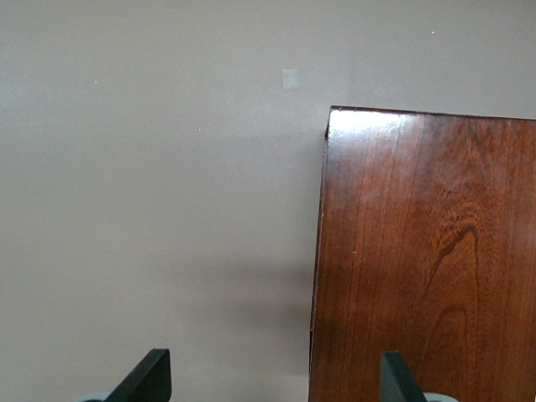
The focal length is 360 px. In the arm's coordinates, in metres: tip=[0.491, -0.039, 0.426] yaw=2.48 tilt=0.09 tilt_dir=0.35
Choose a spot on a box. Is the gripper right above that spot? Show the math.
Box: pixel (434, 259)
Where the gripper would land: (304, 220)
Error right in the picture ≈ 0.145 m
Error up in the picture ≈ -0.012 m
Picture right, in the arm's axes = (cos(yaw), sin(yaw)) = (cos(2.48), sin(2.48)) = (-0.789, 0.614)
Picture up, in the arm's axes = (-sin(yaw), cos(yaw)) = (-0.614, -0.789)
Move = error right * picture right + error up * picture up = 0.145 * (-0.789, 0.614) + (-0.012) * (-0.614, -0.789) = (-0.107, 0.098) m
Goal = tip + move = (0.491, -0.039) + (-0.107, 0.098) = (0.384, 0.059) m
Length of the move = sqrt((-0.107)^2 + 0.098^2) = 0.145 m
Lined up (within 0.02 m)? 0.145 >= 0.02, so no
